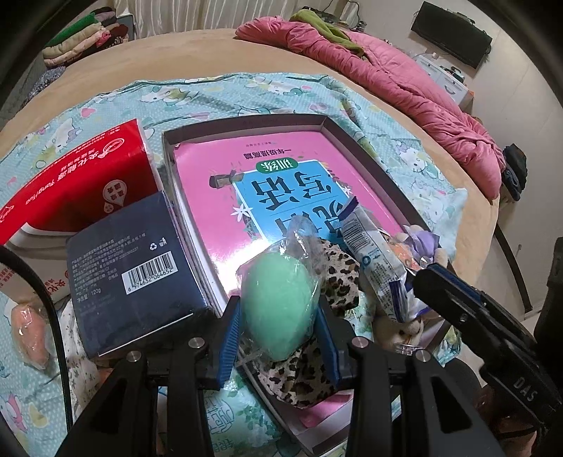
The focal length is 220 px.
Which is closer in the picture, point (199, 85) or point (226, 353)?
point (226, 353)

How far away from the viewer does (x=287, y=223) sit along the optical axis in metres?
0.193

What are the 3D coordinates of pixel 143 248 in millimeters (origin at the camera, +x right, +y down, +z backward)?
(-68, 1, -93)

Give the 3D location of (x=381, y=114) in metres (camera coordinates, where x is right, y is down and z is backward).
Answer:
(0.235, -0.304, -0.391)

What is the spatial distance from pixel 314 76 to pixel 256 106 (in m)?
0.311

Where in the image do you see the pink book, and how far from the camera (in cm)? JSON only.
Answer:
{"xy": [282, 165], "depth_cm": 23.0}

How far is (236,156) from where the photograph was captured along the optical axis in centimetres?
21.8

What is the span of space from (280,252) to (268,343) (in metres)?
0.049

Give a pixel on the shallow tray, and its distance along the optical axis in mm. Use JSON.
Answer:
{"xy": [327, 121], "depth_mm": 271}

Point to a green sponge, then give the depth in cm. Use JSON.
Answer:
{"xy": [280, 302], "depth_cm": 10.2}

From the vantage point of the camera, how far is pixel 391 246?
0.148 metres

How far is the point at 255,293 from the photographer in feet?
0.348

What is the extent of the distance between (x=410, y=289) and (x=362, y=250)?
1.84 inches

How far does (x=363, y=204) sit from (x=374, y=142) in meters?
0.166

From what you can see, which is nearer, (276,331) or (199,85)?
(276,331)

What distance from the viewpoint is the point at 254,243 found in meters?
0.176

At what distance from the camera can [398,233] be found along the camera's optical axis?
0.682ft

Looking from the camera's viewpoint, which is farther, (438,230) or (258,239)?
(438,230)

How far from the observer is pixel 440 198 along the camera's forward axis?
0.295 metres

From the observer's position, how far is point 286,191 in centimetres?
21.2
